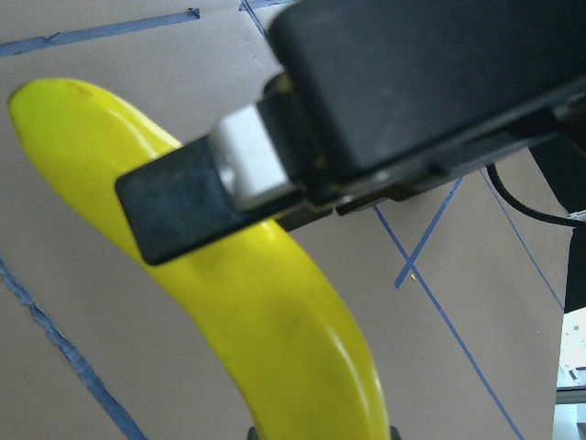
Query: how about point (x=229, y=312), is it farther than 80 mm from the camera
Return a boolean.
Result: True
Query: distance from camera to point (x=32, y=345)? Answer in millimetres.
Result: Roughly 264 mm from the viewpoint.
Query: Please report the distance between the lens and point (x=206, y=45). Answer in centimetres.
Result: Roughly 45.7 cm from the viewpoint.
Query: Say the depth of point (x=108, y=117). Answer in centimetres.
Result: Its depth is about 12.2 cm.
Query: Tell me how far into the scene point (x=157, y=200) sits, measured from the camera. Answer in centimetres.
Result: Somewhere near 9.0 cm.
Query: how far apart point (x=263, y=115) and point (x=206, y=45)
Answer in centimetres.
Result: approx 41.8 cm
